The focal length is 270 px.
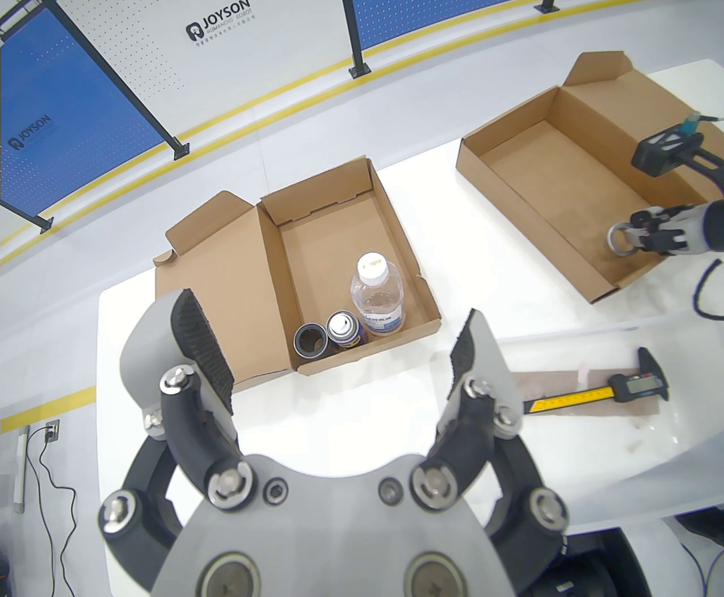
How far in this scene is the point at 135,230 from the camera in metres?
1.884

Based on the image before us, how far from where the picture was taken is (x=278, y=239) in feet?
1.695

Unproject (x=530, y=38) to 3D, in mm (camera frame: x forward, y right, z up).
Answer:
(1676, 1292, 1813)

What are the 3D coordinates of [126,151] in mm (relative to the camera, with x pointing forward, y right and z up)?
(2001, -1678, 1176)

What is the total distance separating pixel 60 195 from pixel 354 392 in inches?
123.29

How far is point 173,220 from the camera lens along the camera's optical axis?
182.4 cm

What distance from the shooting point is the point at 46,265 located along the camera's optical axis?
2.031 m

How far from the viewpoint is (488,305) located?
0.412 meters

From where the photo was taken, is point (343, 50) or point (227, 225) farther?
point (343, 50)

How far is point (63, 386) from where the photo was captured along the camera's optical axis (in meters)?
1.569

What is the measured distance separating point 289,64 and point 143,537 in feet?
8.133

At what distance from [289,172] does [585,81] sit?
1.569 meters

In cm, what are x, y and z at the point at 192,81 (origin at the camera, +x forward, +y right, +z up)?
(171.9, -100.4, 148.9)

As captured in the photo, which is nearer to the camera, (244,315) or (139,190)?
(244,315)

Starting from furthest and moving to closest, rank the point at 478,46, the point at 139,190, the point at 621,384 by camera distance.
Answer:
the point at 139,190 > the point at 478,46 > the point at 621,384

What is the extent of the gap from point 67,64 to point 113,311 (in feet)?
6.665

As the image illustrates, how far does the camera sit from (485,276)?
0.427 metres

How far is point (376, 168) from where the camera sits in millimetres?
1568

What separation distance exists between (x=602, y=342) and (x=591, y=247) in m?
0.150

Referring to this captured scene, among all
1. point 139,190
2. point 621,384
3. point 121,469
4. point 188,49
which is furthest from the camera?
point 139,190

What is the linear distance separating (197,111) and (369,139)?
1308 mm

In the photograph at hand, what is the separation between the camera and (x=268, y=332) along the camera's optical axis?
16.11 inches

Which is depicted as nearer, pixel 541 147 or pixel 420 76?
pixel 541 147
